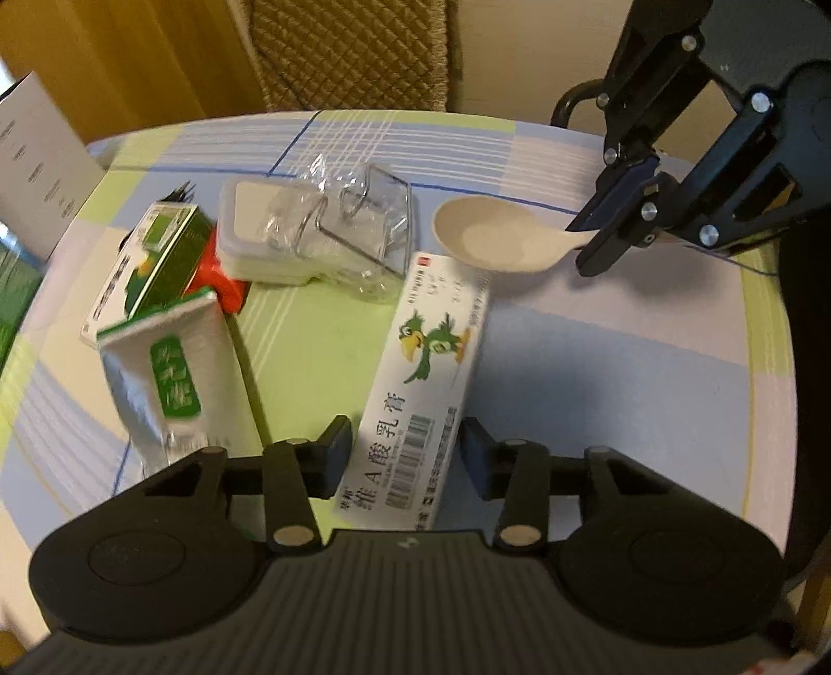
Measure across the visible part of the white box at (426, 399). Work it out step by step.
True size ≈ 3.7 cm
Opposite edges: (373, 382), (460, 410)
Size in pixels = √((460 − 373)² + (410 − 382)²) = 91 px
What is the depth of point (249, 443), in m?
0.16
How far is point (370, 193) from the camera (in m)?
0.20
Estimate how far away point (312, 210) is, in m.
0.20
